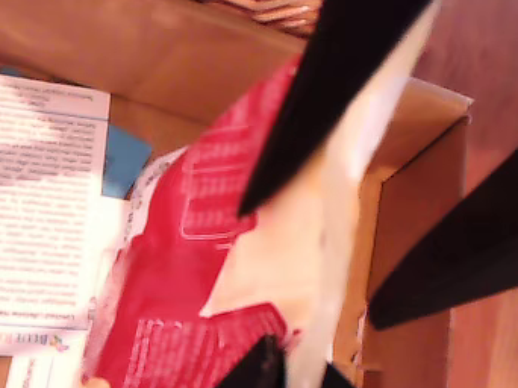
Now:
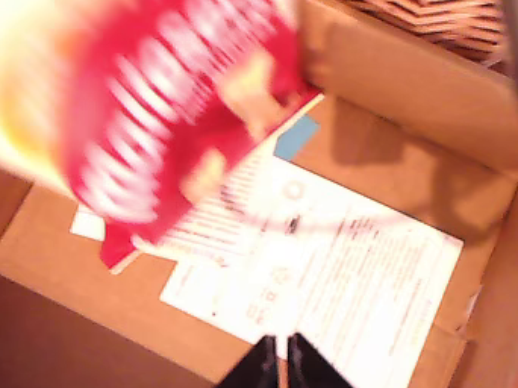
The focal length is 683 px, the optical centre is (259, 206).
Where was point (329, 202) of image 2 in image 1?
hidden
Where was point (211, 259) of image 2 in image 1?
[43, 341]
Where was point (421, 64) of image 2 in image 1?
[269, 58]
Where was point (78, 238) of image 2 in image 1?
out of view
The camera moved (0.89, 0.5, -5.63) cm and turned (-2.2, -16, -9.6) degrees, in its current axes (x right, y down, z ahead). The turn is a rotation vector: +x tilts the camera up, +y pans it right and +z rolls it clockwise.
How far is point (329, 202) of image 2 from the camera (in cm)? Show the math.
In image 1: hidden, so can't triangulate
Estimated depth ~ 30.4 cm
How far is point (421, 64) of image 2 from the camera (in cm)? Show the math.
In image 1: (269, 58)
Lens distortion: small
Without the rotation = (269, 58) rotated by (2.2, 16, 9.6) degrees = (495, 43)
Parallax in x = 495 - 421 = 74 px
Pixels from centre = 495 - 259 = 236 px
Depth = (focal length * move right - pixels from centre * move ahead) / parallax = (683 * 0.89 - 236 * (-5.63)) / 74 = (607.87 - (-1328.68)) / 74 = 1936.55 / 74 = 26.2 cm
